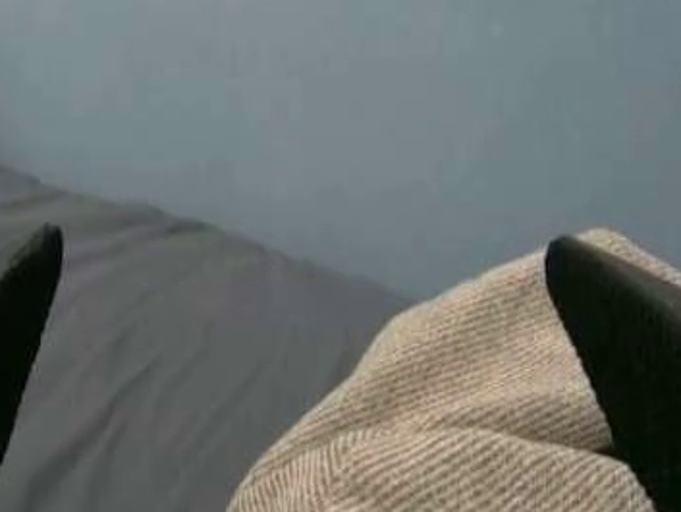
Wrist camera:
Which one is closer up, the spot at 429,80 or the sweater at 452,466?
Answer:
The sweater at 452,466 is nearer the lens.
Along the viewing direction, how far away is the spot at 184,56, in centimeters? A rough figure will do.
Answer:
It's about 88 centimeters away.
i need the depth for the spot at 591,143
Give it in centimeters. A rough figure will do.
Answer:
It's about 77 centimeters away.
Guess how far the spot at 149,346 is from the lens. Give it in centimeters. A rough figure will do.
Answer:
Approximately 58 centimeters.
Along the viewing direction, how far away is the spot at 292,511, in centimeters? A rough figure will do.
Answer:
Maybe 40 centimeters.
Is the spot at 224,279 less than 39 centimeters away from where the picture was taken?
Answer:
no
